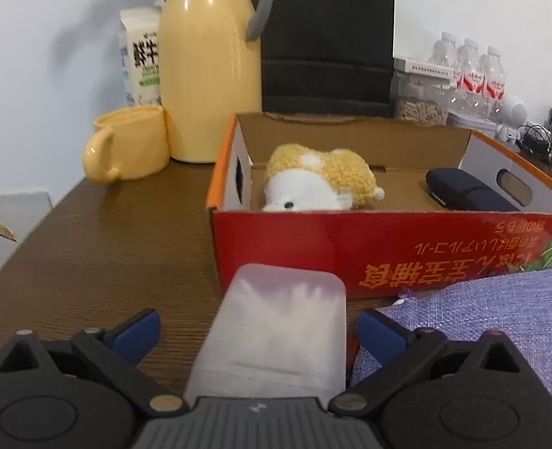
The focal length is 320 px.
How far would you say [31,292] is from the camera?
19.8 centimetres

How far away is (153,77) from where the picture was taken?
0.419m

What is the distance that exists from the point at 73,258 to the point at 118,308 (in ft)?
0.290

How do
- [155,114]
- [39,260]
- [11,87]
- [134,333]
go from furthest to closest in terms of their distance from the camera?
1. [11,87]
2. [155,114]
3. [39,260]
4. [134,333]

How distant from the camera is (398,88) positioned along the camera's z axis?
48.8 cm

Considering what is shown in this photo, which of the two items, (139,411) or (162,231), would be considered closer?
(139,411)

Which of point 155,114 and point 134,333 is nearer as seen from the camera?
point 134,333

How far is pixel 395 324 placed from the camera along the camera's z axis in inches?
4.45

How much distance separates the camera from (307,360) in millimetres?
125

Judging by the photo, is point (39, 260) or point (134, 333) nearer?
point (134, 333)

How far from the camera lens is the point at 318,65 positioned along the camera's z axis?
0.476 metres

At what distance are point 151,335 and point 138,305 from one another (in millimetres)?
87

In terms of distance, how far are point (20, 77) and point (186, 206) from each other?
27.02 inches

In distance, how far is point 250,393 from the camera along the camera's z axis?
0.106m

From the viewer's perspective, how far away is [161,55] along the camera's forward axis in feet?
1.134

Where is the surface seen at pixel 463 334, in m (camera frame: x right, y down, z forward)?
(0.092, 0.052, 0.128)

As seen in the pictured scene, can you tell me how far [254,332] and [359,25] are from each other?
0.506 meters

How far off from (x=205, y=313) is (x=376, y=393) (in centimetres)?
15.1

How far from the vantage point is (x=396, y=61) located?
17.79 inches

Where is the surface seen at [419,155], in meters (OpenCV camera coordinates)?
(0.195, -0.094, 0.389)

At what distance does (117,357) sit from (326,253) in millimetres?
126

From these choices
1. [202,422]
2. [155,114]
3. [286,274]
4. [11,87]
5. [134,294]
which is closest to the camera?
[202,422]

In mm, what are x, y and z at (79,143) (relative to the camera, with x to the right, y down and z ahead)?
(-475, -203, 643)
